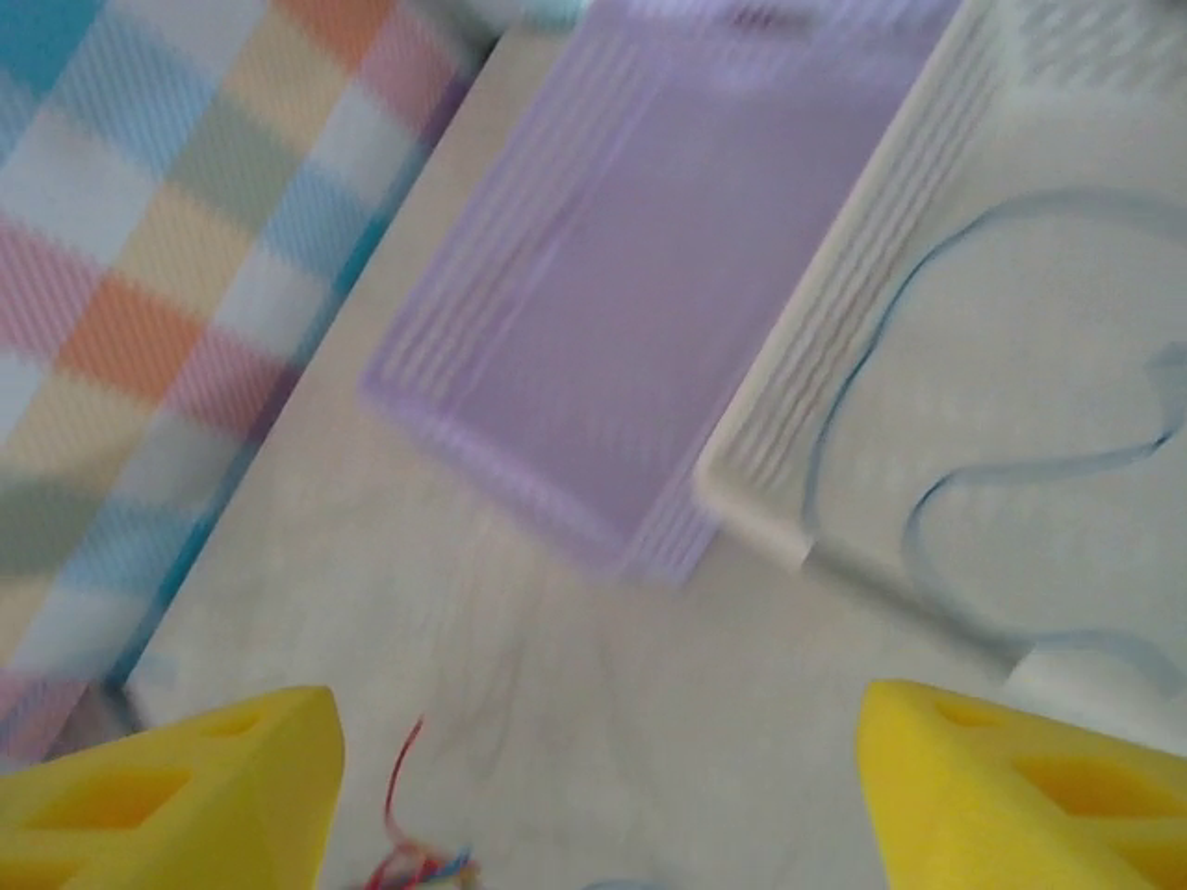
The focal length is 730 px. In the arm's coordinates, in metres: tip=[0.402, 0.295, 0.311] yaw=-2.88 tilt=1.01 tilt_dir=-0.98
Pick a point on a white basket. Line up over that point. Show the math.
White basket: at (1082, 60)
Going straight down, the gripper lands at: (901, 786)
Error right in the image ≈ 0.153 m
Error up in the image ≈ 0.316 m
Image right, in the arm's axes = (cos(yaw), sin(yaw)) = (cos(-2.88), sin(-2.88)) = (-0.966, -0.259)
Image up, in the arm's axes = (-sin(yaw), cos(yaw)) = (0.259, -0.966)
Move = error right × image right + error up × image up = 0.153 × (-0.966, -0.259) + 0.316 × (0.259, -0.966) = (-0.066, -0.345) m
Goal = tip + move = (0.402, 0.295) + (-0.066, -0.345) = (0.336, -0.050) m
Length of the move = √((-0.066)² + (-0.345)²) = 0.351 m
Lined up to begin with (within 0.02 m)? 0.351 ≥ 0.02, so no
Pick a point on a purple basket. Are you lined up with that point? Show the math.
Purple basket: at (566, 353)
Going straight down, the gripper lands at: (901, 786)
Error right in the image ≈ -0.163 m
Error up in the image ≈ 0.278 m
Image right, in the arm's axes = (cos(yaw), sin(yaw)) = (cos(-2.88), sin(-2.88)) = (-0.966, -0.259)
Image up, in the arm's axes = (-sin(yaw), cos(yaw)) = (0.259, -0.966)
Move = error right × image right + error up × image up = -0.163 × (-0.966, -0.259) + 0.278 × (0.259, -0.966) = (0.229, -0.226) m
Goal = tip + move = (0.402, 0.295) + (0.229, -0.226) = (0.631, 0.069) m
Length of the move = √(0.229² + (-0.226)²) = 0.322 m
Lined up (within 0.02 m)? 0.322 ≥ 0.02, so no
